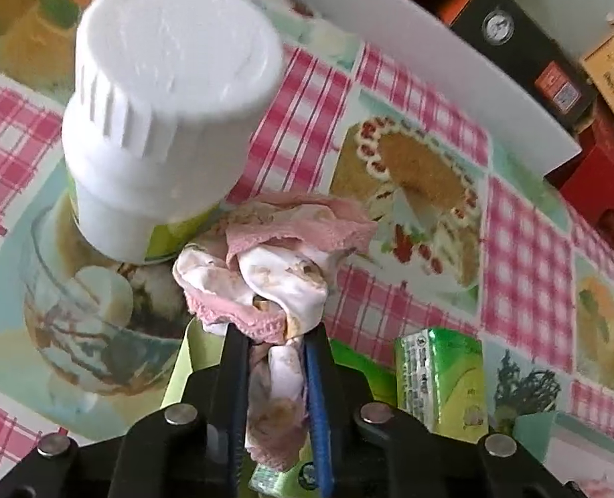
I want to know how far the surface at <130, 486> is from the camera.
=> Roughly 5.6 cm
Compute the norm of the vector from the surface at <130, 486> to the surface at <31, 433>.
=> Roughly 9.3 cm
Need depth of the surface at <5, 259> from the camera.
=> Roughly 12.9 cm
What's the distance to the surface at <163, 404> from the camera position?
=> Roughly 13.7 cm
